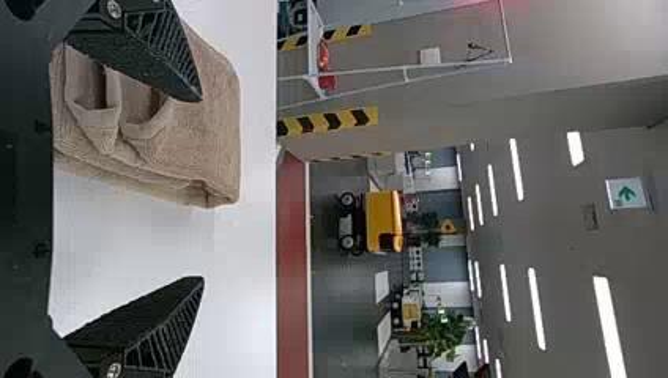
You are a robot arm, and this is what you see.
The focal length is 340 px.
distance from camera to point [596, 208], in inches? Roughly 133.3 inches
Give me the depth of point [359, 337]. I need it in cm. Roughly 495.6 centimetres
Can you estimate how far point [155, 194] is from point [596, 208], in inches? Roughly 162.2 inches
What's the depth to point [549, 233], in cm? Roughly 483.0 centimetres
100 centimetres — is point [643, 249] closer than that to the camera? No
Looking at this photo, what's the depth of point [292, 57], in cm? Roughly 244.7 centimetres
